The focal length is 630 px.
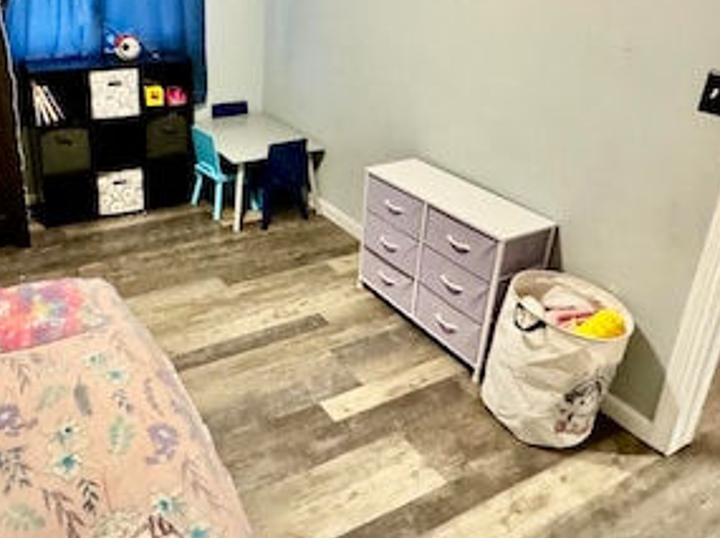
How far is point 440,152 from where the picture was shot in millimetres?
2930

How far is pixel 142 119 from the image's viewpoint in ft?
11.2

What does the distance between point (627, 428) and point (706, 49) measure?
132cm

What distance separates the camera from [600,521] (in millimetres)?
2163

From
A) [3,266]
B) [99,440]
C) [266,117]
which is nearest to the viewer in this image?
[99,440]

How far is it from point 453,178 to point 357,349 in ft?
2.83

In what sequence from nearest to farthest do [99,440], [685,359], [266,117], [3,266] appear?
[99,440], [685,359], [3,266], [266,117]

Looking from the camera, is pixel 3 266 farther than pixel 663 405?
Yes

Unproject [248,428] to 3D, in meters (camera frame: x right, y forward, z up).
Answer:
(-0.41, 2.29, -0.53)

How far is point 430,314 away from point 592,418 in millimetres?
712

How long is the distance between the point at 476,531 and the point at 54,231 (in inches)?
102

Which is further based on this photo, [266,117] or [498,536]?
[266,117]

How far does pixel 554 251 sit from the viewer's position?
2.59m

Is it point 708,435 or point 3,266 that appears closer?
point 708,435

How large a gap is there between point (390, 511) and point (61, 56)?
112 inches

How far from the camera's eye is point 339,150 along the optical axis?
3578 millimetres

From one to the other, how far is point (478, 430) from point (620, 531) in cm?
49

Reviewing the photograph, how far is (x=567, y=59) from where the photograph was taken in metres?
2.29

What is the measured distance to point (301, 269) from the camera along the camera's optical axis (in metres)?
3.26

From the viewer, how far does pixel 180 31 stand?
3542 mm

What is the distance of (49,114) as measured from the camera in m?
3.10

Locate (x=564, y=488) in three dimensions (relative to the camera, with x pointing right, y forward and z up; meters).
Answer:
(0.61, 2.26, -0.66)

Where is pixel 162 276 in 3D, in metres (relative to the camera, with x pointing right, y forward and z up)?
(-1.00, 3.07, -0.02)
